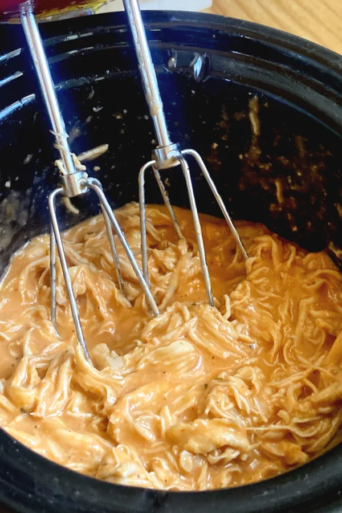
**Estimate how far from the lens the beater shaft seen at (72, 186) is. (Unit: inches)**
11.8 inches

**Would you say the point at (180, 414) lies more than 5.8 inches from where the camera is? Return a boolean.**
true

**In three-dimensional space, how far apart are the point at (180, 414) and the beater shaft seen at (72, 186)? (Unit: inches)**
4.0 inches

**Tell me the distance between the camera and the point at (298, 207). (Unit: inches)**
13.6 inches

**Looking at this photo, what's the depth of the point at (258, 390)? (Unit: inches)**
12.3 inches

